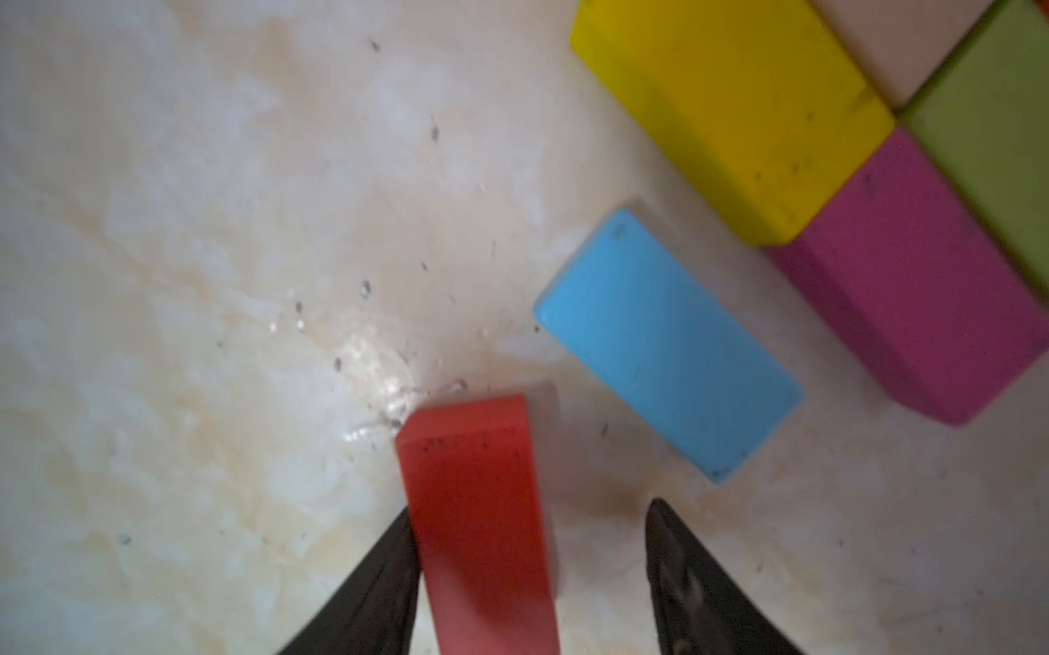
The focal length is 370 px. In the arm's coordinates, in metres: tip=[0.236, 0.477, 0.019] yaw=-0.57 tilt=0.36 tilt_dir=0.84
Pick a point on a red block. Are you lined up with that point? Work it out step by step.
Red block: at (479, 511)
Where the gripper would land: (528, 533)
Gap right in the image ≈ -0.012 m
Gap up in the image ≈ 0.013 m
Image right, in the arm's axes = (cos(yaw), sin(yaw)) = (cos(-0.57), sin(-0.57)) = (0.842, -0.540)
Image up, in the arm's axes = (-sin(yaw), cos(yaw)) = (0.540, 0.842)
Move = gap right × image right + gap up × image up = -0.012 × (0.842, -0.540) + 0.013 × (0.540, 0.842) = (-0.003, 0.017) m
Goal = tip + move = (0.236, 0.477) + (-0.003, 0.017) = (0.233, 0.494) m
Length of the move = √((-0.003)² + 0.017²) = 0.017 m
Lined up (within 0.02 m)? 0.017 < 0.02, so yes
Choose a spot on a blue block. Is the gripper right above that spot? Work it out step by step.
Blue block: at (669, 345)
Where the gripper would land: (528, 533)
Gap right in the image ≈ 0.029 m
Gap up in the image ≈ 0.048 m
Image right, in the arm's axes = (cos(yaw), sin(yaw)) = (cos(-0.57), sin(-0.57)) = (0.842, -0.540)
Image up, in the arm's axes = (-sin(yaw), cos(yaw)) = (0.540, 0.842)
Move = gap right × image right + gap up × image up = 0.029 × (0.842, -0.540) + 0.048 × (0.540, 0.842) = (0.050, 0.025) m
Goal = tip + move = (0.236, 0.477) + (0.050, 0.025) = (0.286, 0.502) m
Length of the move = √(0.050² + 0.025²) = 0.056 m
Lined up (within 0.02 m)? 0.056 ≥ 0.02, so no
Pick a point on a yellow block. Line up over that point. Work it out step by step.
Yellow block: at (731, 108)
Where the gripper would land: (528, 533)
Gap right in the image ≈ 0.037 m
Gap up in the image ≈ 0.092 m
Image right, in the arm's axes = (cos(yaw), sin(yaw)) = (cos(-0.57), sin(-0.57)) = (0.842, -0.540)
Image up, in the arm's axes = (-sin(yaw), cos(yaw)) = (0.540, 0.842)
Move = gap right × image right + gap up × image up = 0.037 × (0.842, -0.540) + 0.092 × (0.540, 0.842) = (0.081, 0.057) m
Goal = tip + move = (0.236, 0.477) + (0.081, 0.057) = (0.317, 0.534) m
Length of the move = √(0.081² + 0.057²) = 0.099 m
Lined up to begin with (within 0.02 m)? 0.099 ≥ 0.02, so no
